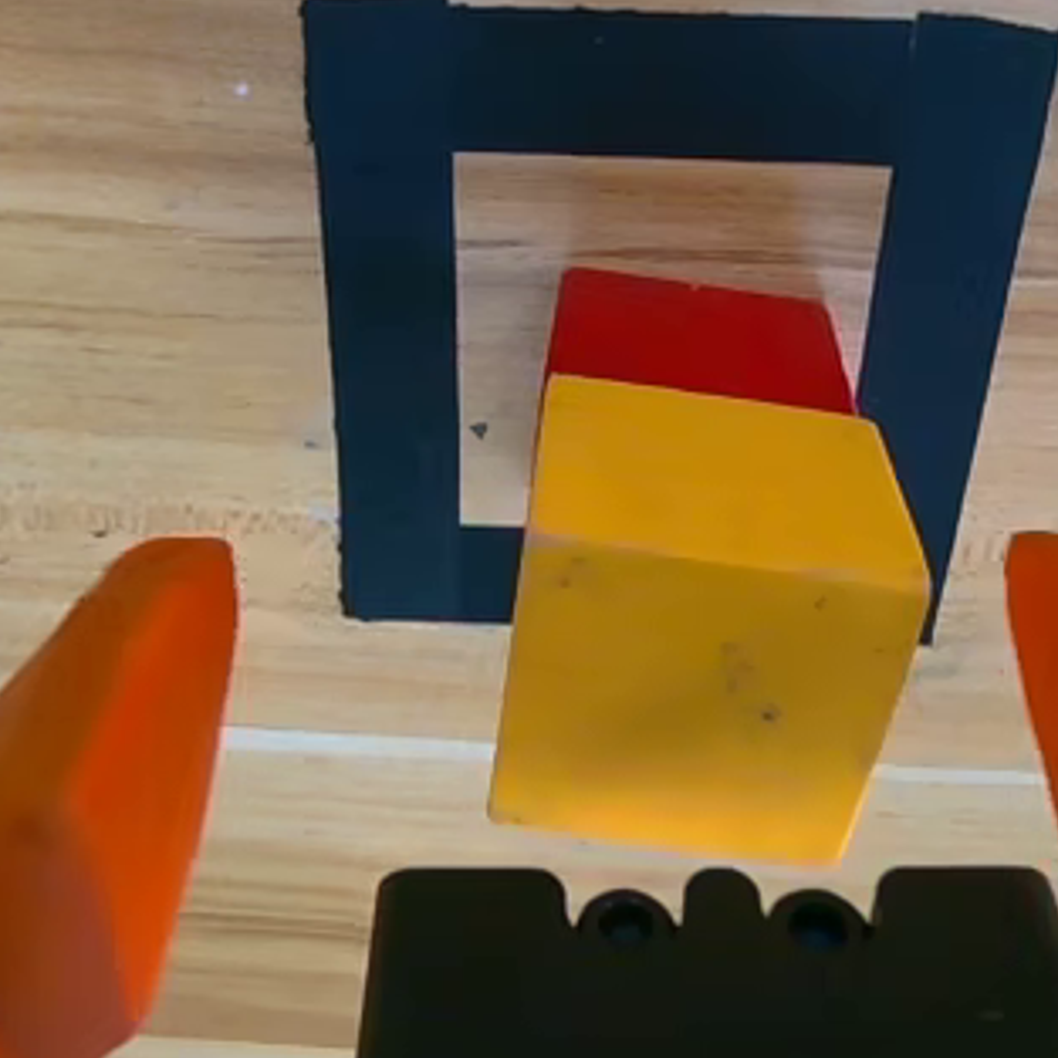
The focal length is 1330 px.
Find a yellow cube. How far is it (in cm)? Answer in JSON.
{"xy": [725, 583], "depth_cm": 13.0}
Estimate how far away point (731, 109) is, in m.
0.184
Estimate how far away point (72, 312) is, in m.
0.205
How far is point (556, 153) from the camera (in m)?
0.189
